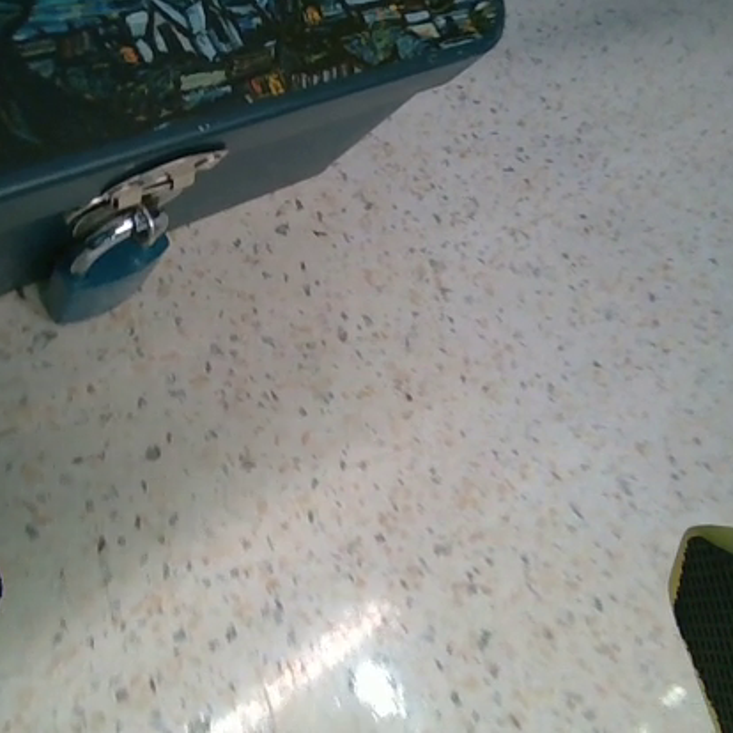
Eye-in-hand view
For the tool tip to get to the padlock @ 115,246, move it 43 mm left, 20 mm up and 61 mm forward.
